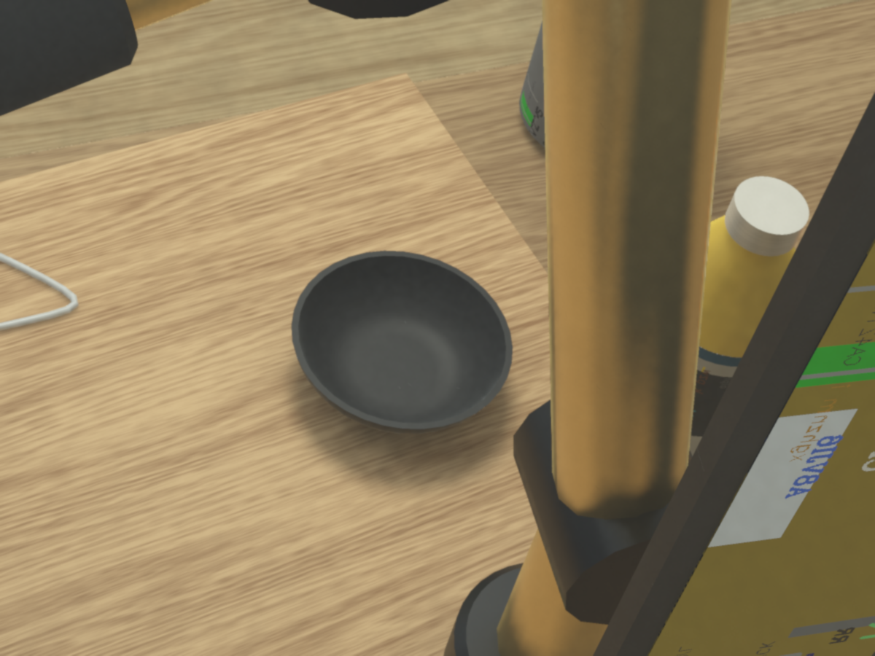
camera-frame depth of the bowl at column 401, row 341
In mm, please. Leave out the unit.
849
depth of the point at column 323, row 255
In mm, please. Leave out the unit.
877
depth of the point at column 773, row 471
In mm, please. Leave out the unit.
414
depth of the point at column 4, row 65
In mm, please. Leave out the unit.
417
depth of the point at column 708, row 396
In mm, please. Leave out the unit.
787
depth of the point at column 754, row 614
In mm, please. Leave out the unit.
471
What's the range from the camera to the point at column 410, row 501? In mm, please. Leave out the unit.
802
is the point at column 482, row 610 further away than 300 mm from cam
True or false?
true
